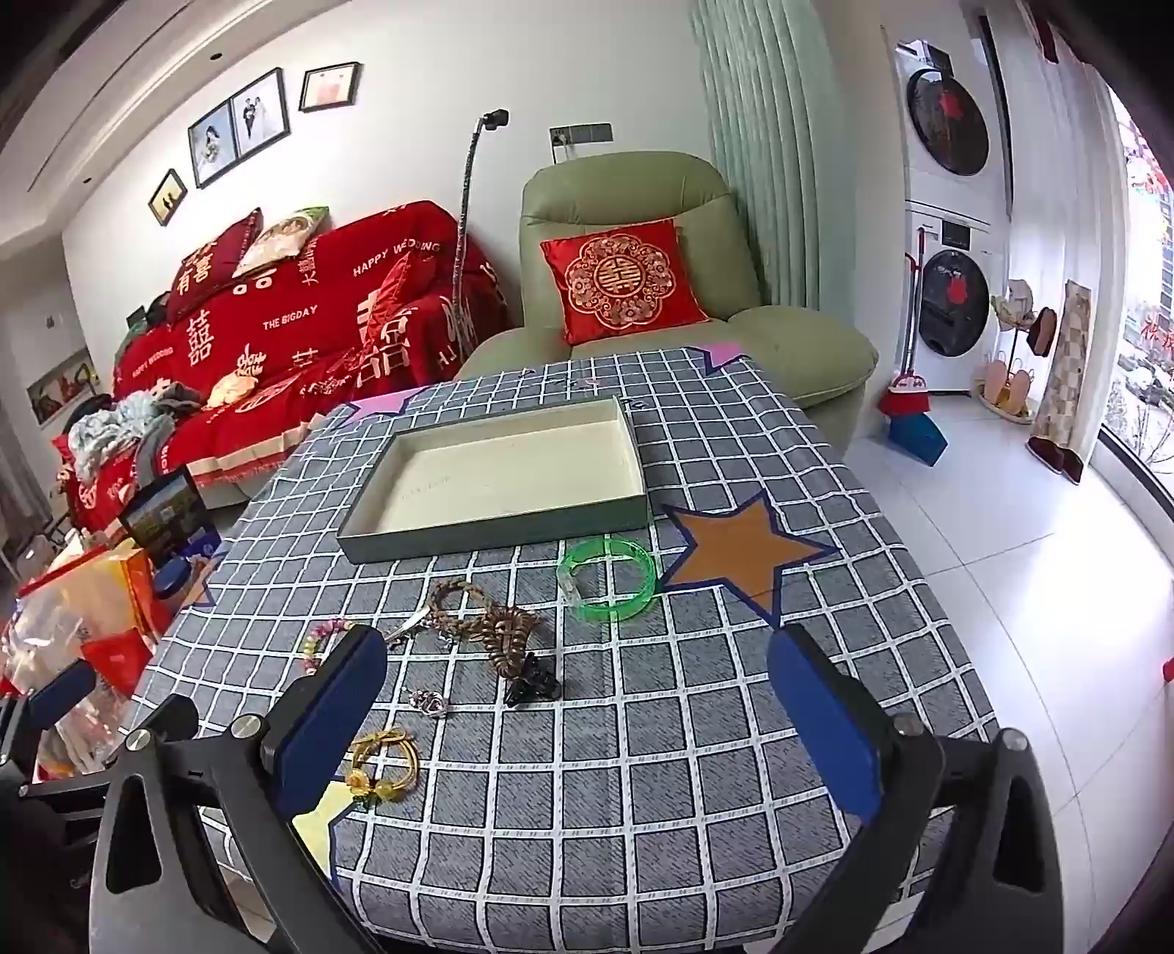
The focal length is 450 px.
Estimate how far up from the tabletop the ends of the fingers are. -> 15.5 cm
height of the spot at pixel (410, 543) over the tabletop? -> 2.0 cm
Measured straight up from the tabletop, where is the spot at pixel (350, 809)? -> 0.0 cm
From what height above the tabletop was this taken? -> 26.2 cm
